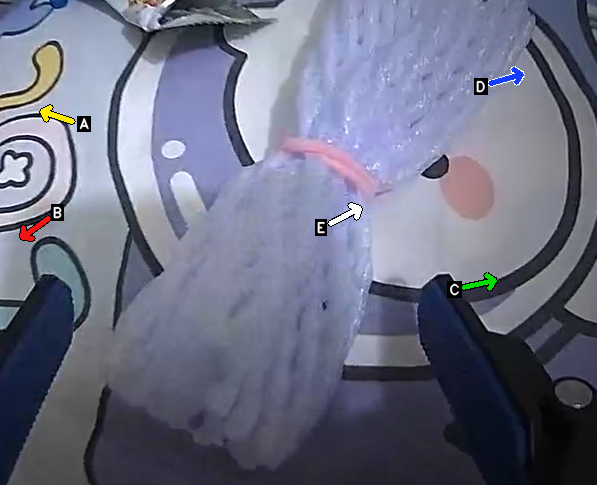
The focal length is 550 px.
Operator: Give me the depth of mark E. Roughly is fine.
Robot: 14 cm
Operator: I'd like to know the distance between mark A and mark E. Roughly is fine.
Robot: 14 cm
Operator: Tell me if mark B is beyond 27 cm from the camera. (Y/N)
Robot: N
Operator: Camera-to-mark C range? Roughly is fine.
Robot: 14 cm
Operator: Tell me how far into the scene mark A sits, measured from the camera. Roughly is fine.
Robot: 20 cm
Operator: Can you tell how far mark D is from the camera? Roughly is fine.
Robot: 16 cm
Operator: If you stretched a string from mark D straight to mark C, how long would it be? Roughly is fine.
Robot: 7 cm
